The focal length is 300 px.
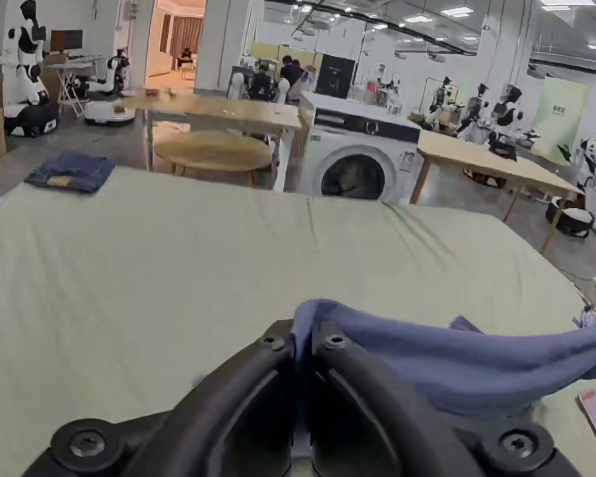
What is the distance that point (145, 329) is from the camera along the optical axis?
0.465 m

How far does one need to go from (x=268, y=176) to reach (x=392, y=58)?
6.941m

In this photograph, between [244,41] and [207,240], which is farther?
[244,41]

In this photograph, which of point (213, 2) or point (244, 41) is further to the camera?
point (244, 41)

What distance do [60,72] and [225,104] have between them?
11.584 ft

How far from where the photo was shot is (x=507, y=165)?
5.620 ft

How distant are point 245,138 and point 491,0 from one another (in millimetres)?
6951

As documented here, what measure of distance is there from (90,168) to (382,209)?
1.053 meters

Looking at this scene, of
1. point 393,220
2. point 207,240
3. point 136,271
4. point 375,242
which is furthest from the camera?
point 393,220

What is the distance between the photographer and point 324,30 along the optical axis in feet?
21.484

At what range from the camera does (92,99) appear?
9.574ft

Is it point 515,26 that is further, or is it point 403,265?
point 515,26

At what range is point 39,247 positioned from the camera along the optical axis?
20.45 inches

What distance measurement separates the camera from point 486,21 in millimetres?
4609

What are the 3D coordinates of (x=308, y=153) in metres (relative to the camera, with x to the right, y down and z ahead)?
(0.050, -0.406, 1.397)

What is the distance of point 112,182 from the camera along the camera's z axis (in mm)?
854

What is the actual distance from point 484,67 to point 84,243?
7.382 meters

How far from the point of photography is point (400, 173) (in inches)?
59.59

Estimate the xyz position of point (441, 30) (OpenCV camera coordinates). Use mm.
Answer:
(4056, -5570, 6252)

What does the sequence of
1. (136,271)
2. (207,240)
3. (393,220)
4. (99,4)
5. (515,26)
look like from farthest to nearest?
(515,26)
(99,4)
(393,220)
(207,240)
(136,271)

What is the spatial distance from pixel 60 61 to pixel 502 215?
6525mm

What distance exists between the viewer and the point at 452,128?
212.20 inches

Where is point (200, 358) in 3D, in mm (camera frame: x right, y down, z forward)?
(-156, 199, 452)
